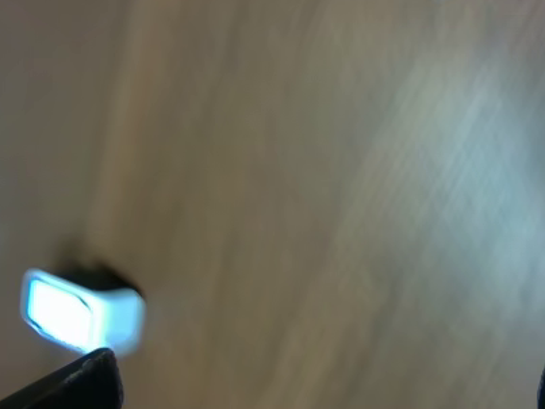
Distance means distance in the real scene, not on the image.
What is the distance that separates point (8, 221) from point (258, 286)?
1.183 ft

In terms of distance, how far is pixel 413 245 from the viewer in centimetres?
37.6

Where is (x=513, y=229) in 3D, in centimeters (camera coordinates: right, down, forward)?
(18.9, 1.9, 32.3)

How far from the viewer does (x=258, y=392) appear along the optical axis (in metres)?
0.51

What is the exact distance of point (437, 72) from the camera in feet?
1.14

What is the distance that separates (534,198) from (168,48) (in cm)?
43.5

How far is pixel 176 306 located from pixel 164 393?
13.5 cm

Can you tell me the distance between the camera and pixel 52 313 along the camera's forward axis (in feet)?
2.01

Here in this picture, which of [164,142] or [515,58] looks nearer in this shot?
[515,58]

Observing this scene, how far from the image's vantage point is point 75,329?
23.80 inches

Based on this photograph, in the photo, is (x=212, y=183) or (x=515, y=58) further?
(x=212, y=183)

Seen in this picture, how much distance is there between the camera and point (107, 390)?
9.5cm

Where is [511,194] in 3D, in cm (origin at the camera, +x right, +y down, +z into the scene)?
(18.7, -0.8, 32.1)

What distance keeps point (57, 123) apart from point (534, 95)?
551 millimetres

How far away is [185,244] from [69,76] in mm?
253

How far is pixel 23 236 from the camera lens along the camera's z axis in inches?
25.40

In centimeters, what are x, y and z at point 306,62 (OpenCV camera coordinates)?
(3.4, -13.7, 42.7)

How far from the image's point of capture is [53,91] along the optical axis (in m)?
0.57

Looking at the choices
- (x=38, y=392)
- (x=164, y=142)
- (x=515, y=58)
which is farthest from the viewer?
(x=164, y=142)

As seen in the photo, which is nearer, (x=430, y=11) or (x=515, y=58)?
(x=515, y=58)

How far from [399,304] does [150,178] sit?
35.6cm

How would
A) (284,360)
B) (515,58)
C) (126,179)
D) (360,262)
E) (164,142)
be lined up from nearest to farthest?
(515,58)
(360,262)
(284,360)
(164,142)
(126,179)

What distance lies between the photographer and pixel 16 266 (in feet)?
2.17
